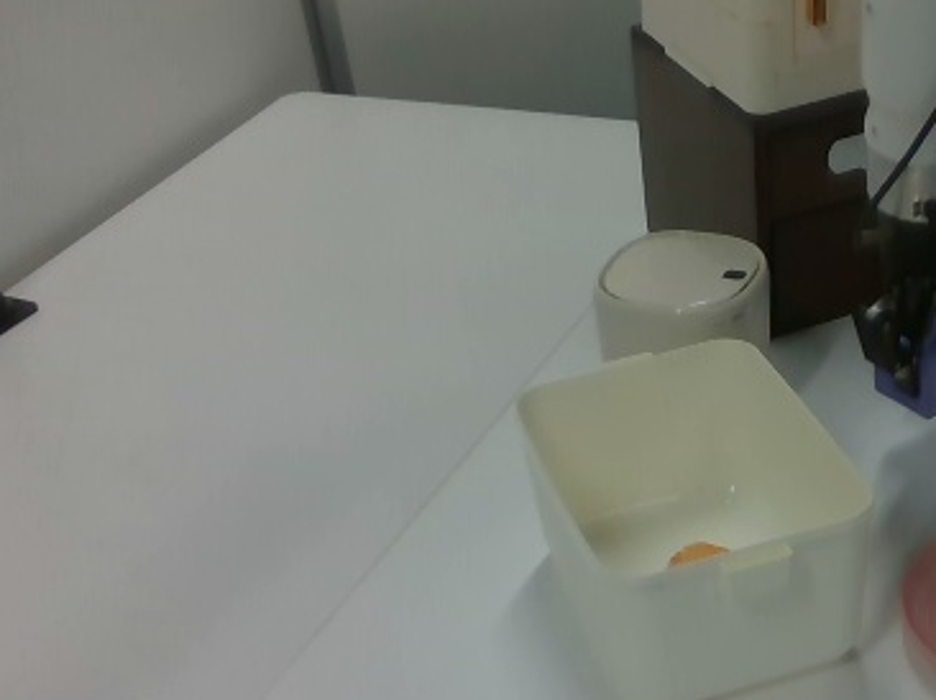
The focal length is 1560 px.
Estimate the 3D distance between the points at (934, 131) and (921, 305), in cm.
16.1
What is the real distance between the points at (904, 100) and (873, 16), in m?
0.056
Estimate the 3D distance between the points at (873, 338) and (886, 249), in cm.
6.7
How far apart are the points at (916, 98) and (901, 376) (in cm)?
24.9
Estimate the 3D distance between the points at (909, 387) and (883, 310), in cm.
9.1
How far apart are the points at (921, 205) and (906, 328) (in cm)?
12.7
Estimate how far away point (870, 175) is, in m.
1.043
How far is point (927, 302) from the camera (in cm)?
111.3
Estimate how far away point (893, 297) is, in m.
1.103
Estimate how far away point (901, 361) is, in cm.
114.6
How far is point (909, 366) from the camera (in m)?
1.146
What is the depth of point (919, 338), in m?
1.127
